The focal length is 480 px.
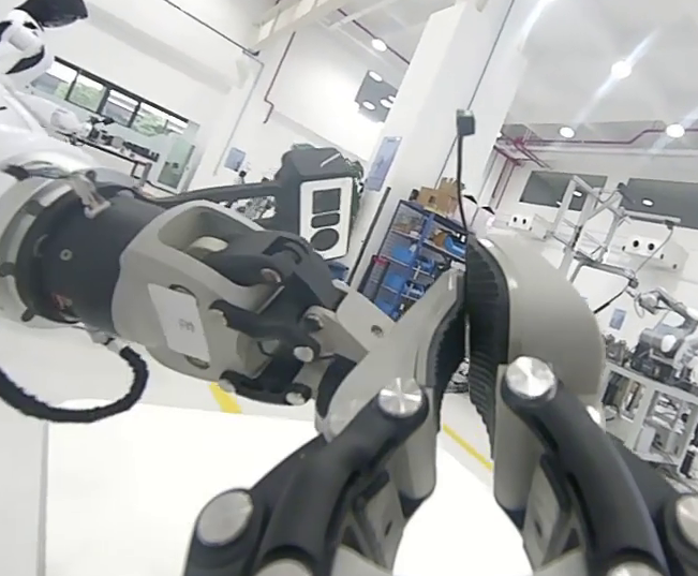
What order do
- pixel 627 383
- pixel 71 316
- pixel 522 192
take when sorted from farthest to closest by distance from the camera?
1. pixel 522 192
2. pixel 627 383
3. pixel 71 316

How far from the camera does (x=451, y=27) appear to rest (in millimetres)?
4998

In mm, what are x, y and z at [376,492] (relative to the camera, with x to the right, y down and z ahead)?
(6, 34, 83)

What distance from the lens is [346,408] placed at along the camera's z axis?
91mm

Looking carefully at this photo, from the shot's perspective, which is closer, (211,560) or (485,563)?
(211,560)

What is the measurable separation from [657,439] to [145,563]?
4.701 metres

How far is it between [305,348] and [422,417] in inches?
4.58

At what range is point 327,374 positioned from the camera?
20.8 cm

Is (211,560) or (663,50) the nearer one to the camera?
(211,560)

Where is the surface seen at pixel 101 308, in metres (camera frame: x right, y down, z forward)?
(-0.090, 0.007, 0.215)

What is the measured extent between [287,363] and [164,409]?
0.539 meters

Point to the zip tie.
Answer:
(462, 186)

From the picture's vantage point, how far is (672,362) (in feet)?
11.940

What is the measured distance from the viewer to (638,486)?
0.221 ft

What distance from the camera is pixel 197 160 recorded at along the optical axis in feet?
27.403

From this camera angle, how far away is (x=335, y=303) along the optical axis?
19.4cm

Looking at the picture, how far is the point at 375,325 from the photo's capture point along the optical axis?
19.9 centimetres

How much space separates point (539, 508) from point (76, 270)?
0.192m
